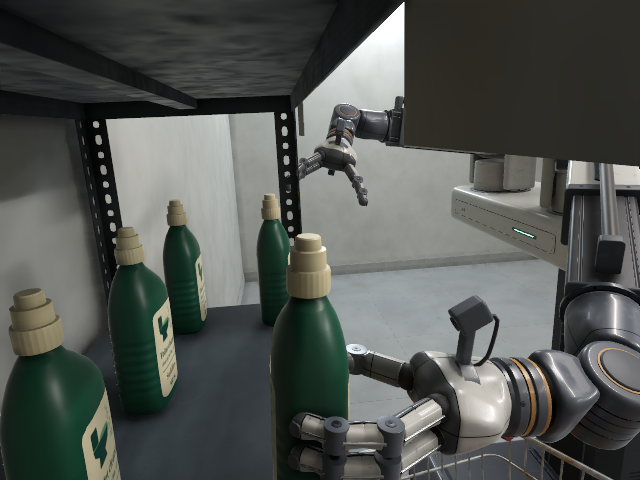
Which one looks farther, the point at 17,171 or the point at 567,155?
the point at 17,171

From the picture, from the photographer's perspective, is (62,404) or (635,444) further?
(635,444)

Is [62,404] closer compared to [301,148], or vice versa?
[62,404]

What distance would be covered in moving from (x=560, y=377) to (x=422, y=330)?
8.145ft

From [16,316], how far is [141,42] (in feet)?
0.644

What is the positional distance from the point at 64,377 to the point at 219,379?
0.300 meters

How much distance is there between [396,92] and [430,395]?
11.551 feet

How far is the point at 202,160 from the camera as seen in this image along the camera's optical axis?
2.007 m

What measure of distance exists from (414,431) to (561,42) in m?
0.265

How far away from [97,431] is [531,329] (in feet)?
9.176

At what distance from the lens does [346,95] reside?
3497mm

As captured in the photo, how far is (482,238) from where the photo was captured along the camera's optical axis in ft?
12.849

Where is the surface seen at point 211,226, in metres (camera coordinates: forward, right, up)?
(2.139, -0.530, 0.066)

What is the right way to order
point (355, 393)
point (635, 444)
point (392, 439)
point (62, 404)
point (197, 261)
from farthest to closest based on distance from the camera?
1. point (355, 393)
2. point (635, 444)
3. point (197, 261)
4. point (62, 404)
5. point (392, 439)

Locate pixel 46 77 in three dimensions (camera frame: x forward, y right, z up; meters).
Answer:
(0.420, -0.263, 0.156)

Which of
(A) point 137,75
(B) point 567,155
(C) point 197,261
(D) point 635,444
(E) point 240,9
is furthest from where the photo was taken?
(D) point 635,444

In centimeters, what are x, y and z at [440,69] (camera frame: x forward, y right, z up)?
(10.4, 2.9, 4.1)

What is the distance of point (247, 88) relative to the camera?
1.994 feet

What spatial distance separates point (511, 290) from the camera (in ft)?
10.843

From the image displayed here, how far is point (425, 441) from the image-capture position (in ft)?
0.971

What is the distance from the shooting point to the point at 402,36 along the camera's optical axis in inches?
135.34

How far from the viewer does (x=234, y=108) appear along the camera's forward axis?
2.435 ft

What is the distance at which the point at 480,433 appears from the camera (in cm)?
29.6
